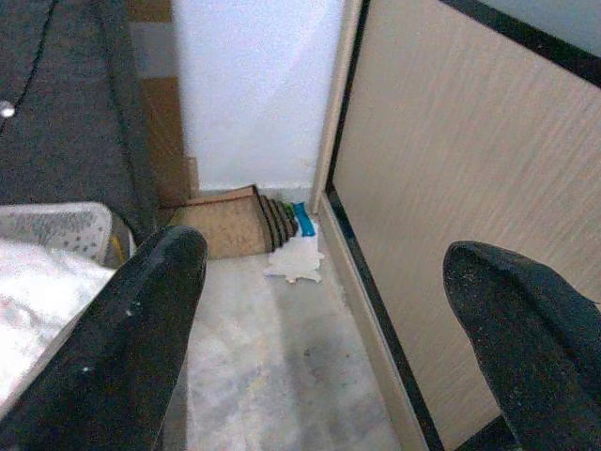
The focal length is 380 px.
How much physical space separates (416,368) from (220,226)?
0.57 m

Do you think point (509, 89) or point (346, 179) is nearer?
point (509, 89)

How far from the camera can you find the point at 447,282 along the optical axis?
4.02 inches

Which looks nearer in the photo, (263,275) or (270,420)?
(270,420)

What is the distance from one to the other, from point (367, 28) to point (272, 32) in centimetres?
21.1

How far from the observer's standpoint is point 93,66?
1.531ft

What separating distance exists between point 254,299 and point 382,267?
32.1 centimetres

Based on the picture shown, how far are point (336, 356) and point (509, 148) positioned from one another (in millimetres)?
583

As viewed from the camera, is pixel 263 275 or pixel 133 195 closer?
pixel 133 195

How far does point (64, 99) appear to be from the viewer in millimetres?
479

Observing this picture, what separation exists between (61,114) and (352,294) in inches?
27.49

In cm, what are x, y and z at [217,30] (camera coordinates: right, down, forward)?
(-18.6, -42.5, 82.7)

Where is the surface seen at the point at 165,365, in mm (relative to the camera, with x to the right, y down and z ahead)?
(-27, 28, 76)

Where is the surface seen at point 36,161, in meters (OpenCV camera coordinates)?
(-0.366, -0.089, 0.521)

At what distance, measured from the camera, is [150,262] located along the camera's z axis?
0.08 meters

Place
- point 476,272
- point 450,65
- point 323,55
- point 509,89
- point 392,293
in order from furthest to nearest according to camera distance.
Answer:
point 323,55 > point 392,293 > point 450,65 > point 509,89 > point 476,272

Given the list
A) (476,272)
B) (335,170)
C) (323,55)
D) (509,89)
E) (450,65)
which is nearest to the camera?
(476,272)

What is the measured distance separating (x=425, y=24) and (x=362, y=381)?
70.1 cm

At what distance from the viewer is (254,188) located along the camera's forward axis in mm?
1084

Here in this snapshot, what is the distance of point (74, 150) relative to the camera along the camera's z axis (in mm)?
524

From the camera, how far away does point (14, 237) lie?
509 mm

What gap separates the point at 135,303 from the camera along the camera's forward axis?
0.07 metres

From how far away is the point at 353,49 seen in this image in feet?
2.89
